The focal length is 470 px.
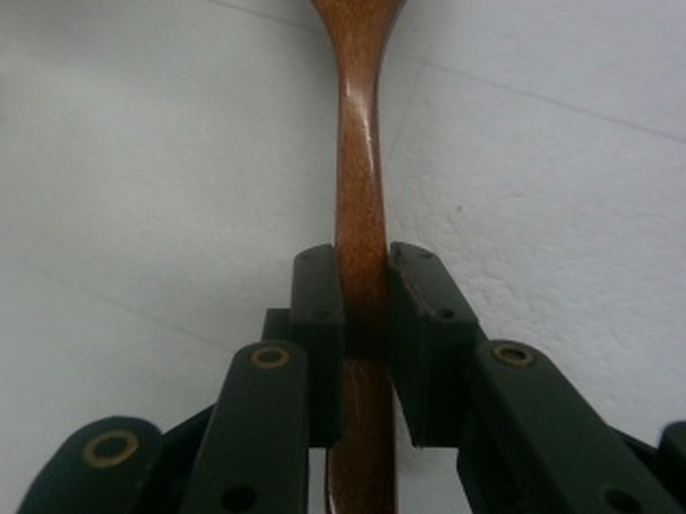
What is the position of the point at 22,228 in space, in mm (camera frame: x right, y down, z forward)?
(-96, -9, 134)

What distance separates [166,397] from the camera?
129 mm

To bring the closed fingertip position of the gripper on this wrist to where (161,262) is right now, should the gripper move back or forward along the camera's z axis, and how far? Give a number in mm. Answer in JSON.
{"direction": "forward", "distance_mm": 18}

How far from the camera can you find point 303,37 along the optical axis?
131mm

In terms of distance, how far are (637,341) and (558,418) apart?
0.08 metres

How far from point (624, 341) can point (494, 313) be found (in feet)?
0.11

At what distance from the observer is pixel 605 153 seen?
0.408 ft

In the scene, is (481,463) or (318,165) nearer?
(481,463)

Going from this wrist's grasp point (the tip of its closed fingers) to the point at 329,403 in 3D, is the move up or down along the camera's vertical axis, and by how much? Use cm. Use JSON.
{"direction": "down", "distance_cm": 1.7}

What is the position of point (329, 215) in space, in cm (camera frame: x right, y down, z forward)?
(-0.4, -1.2, 12.8)

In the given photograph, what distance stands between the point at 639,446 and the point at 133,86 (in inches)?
5.68

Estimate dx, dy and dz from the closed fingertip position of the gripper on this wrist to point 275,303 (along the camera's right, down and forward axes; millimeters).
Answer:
(-22, 6, 16)

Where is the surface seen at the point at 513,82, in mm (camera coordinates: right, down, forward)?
(46, -47, 127)

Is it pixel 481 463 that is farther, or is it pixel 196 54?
pixel 196 54

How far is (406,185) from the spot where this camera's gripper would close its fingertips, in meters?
0.03

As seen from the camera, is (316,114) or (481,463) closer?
(481,463)

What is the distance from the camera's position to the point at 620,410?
0.397ft

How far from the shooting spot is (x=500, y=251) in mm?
125

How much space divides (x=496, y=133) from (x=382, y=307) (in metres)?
0.06

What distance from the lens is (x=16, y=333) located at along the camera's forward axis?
0.13 m

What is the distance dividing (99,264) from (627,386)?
0.481ft

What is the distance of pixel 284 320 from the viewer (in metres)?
0.08

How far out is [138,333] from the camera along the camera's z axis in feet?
0.43

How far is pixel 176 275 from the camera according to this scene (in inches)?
5.13

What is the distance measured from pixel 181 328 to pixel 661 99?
0.14m
